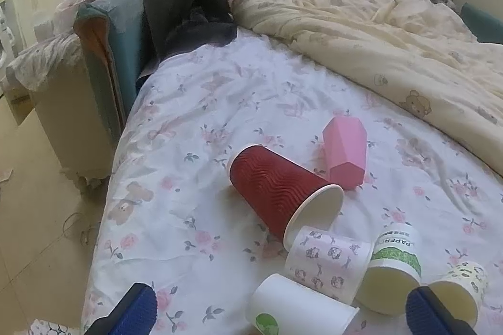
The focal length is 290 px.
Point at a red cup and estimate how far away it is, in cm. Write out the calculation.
Position in the image: (290, 199)
Opposite edges: (255, 212), (307, 170)
Size in the image = √((307 − 255)² + (212 − 170)²) = 67 px
Real size ≈ 7.0 cm
Depth = focal length × real size ÷ size in the image = 290 × 7.0 ÷ 67 = 30.3 cm
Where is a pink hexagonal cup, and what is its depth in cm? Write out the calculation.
Position in the image: (346, 132)
Opposite edges: (325, 152), (366, 152)
Size in the image = 366 − 325 = 41 px
Real size ≈ 5.7 cm
Depth = focal length × real size ÷ size in the image = 290 × 5.7 ÷ 41 = 40.3 cm
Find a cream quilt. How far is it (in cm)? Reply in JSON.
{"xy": [499, 100], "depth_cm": 53.6}
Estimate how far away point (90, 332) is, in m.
0.07
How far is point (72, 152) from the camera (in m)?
0.77
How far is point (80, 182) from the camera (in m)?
0.92
